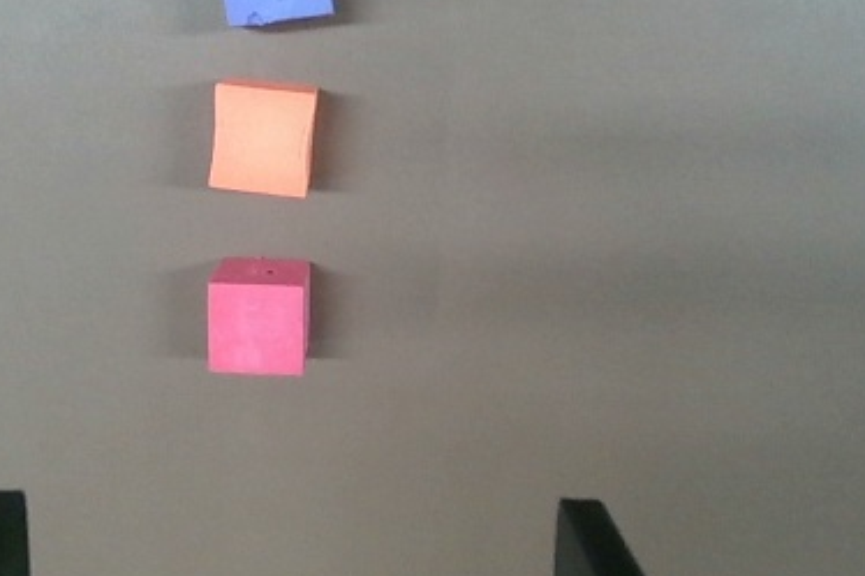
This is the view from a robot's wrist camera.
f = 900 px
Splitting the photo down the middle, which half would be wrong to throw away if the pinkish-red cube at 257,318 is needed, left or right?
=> left
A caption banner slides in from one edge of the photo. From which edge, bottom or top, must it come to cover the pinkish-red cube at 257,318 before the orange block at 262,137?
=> bottom
